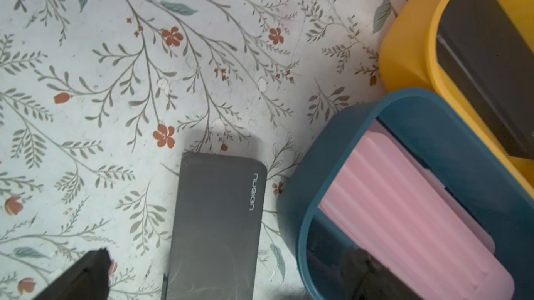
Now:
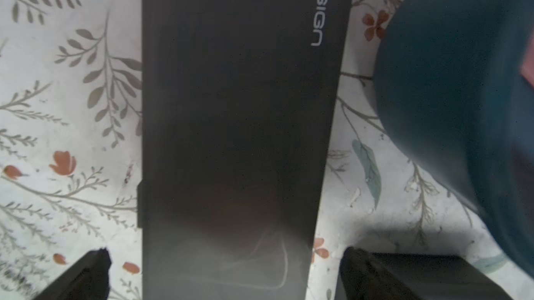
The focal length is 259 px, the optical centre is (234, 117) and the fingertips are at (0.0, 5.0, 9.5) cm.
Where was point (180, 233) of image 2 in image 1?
out of view
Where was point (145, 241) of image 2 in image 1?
out of view
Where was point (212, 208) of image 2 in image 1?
[199, 289]
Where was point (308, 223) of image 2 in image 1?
[249, 294]
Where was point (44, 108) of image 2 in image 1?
[103, 234]
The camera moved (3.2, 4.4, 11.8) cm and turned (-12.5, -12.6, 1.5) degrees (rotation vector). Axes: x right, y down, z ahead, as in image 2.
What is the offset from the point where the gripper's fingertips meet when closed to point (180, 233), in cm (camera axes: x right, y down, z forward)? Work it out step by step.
Match in image 1: out of view, so can't triangulate
Depth by eye ≈ 11.3 cm
Right of the camera ≈ -2.3 cm
Down from the camera ≈ 4.7 cm
From the fingertips = (right, down, depth) − fingertips = (-2.3, 4.7, 11.3) − (0.0, 5.0, 9.5) = (-2.3, -0.3, 1.8) cm
Between the fingers? no
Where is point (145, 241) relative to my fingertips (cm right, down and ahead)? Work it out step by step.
Match in image 1: out of view, so can't triangulate
Depth by eye ≈ 11.6 cm
Right of the camera ≈ -4.0 cm
Down from the camera ≈ 5.2 cm
From the fingertips = (right, down, depth) − fingertips = (-4.0, 5.2, 11.6) − (0.0, 5.0, 9.5) = (-4.0, 0.2, 2.1) cm
Between the fingers? no
